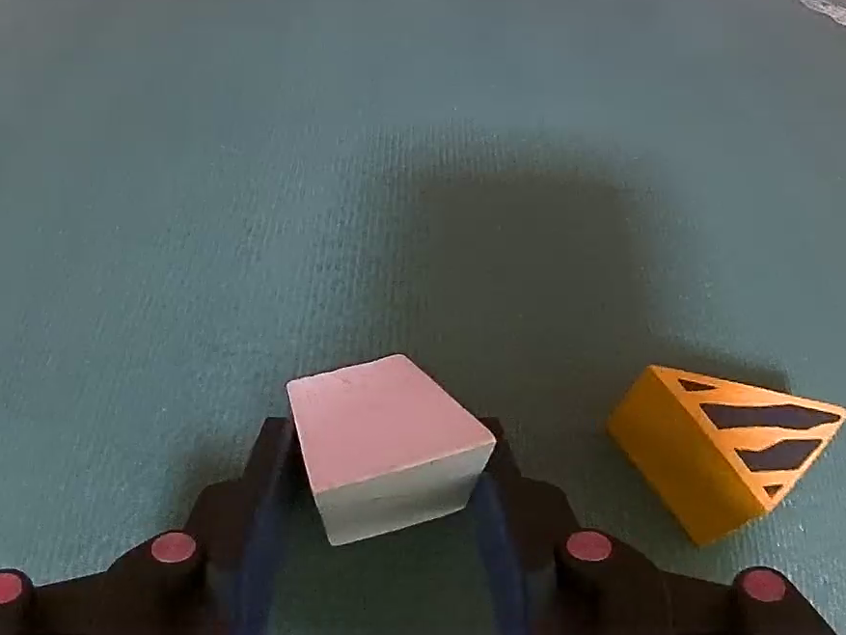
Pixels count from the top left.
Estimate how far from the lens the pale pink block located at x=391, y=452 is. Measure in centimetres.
9.9 centimetres

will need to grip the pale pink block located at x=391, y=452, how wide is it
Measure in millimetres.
32 millimetres

